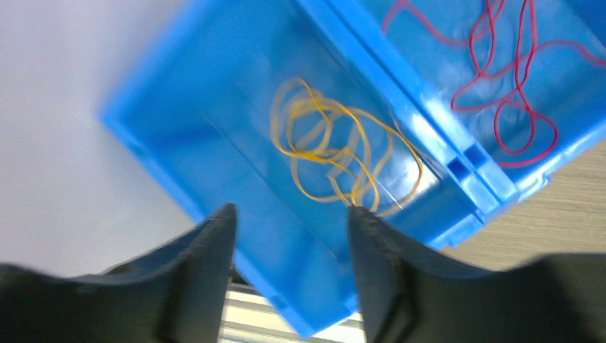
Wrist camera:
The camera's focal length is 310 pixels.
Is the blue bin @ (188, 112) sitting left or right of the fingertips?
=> Left.
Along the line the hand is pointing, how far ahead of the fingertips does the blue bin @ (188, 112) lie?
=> Around 4.8 in.
